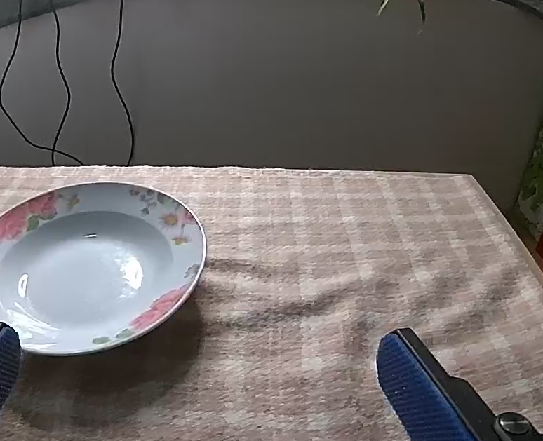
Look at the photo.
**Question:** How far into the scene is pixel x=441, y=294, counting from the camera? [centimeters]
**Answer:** 31.2 cm.

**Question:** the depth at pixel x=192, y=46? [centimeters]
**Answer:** 62.2 cm.

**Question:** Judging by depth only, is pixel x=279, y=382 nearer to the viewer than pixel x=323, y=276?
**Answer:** Yes.

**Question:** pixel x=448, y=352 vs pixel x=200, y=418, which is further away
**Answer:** Pixel x=448, y=352.

